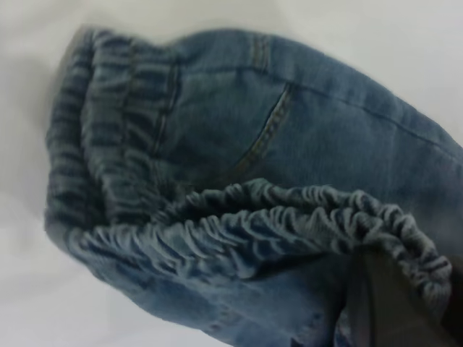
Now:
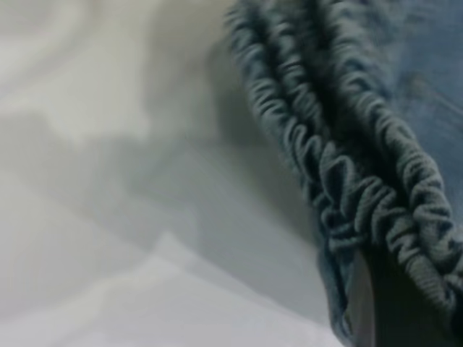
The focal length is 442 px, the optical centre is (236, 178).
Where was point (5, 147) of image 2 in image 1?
out of view
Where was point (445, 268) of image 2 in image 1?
on the gripper
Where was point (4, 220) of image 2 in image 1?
out of view
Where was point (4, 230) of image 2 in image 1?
out of view
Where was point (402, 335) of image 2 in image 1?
on the gripper
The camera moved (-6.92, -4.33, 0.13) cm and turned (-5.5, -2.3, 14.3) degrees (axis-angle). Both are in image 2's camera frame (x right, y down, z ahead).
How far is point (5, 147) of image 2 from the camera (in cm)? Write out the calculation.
In image 1: out of view, so can't triangulate
Depth ≈ 15.5 cm
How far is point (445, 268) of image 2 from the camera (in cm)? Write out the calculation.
In image 1: it moves with the camera, so can't triangulate
Depth ≈ 10.7 cm
